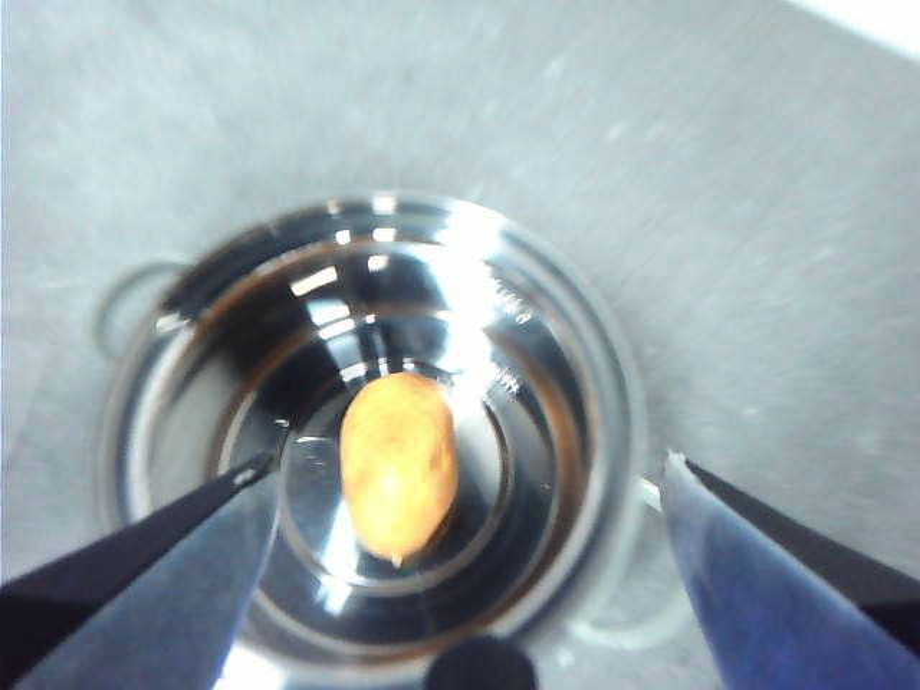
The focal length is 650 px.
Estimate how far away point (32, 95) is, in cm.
54.2
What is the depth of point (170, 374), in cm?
31.0
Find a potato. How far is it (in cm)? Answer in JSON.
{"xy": [397, 466], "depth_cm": 29.9}
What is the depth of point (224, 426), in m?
0.35
